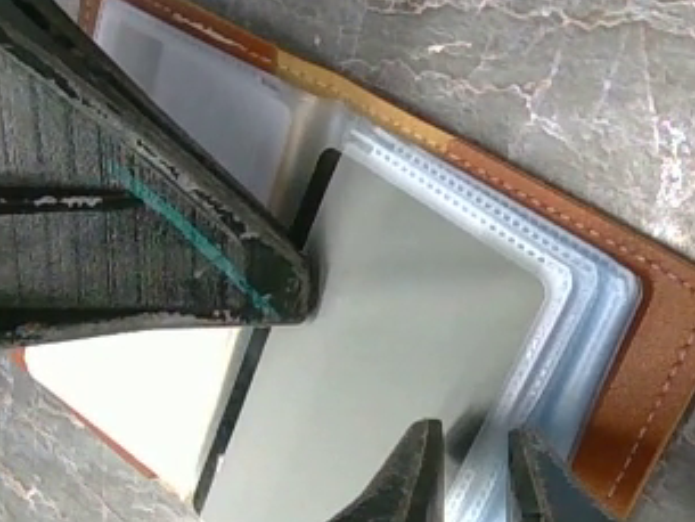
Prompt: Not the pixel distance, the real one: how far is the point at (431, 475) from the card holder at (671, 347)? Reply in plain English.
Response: As the crow flies, the point at (431, 475) to the card holder at (671, 347) is 43 mm.

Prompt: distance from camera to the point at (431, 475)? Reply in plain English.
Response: Relative to the camera, the point at (431, 475) sits at a depth of 120 mm.

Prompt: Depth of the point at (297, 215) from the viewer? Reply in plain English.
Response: The point at (297, 215) appears at a camera distance of 177 mm.

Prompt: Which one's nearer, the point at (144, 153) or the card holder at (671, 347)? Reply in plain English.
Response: The point at (144, 153) and the card holder at (671, 347) differ in depth, and the closer of them is the card holder at (671, 347).

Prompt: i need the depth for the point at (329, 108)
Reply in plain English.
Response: Along the camera's viewing axis, the point at (329, 108) is 173 mm out.

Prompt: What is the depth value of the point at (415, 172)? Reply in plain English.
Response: The picture puts the point at (415, 172) at a depth of 160 mm.

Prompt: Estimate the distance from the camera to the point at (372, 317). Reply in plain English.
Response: The picture puts the point at (372, 317) at a depth of 165 mm.

